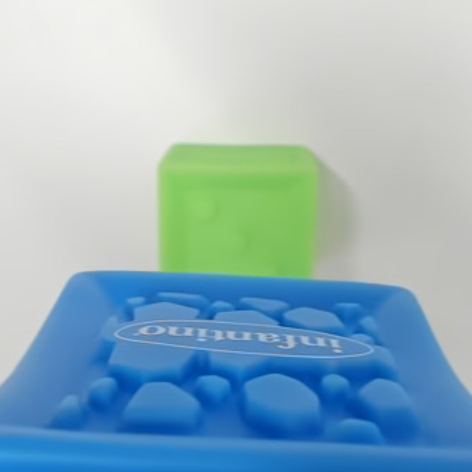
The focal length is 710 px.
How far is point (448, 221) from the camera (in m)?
0.29
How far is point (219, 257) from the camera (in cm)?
24.5
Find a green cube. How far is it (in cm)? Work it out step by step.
Location: (236, 204)
Edges: (161, 208), (315, 211)
Size in the image = √((315 − 161)² + (211 − 208)²) = 154 px
Real size ≈ 5.2 cm
Distance from the camera = focal length × real size ÷ size in the image = 710 × 5.2 ÷ 154 = 24.0 cm
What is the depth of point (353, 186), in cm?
28.8
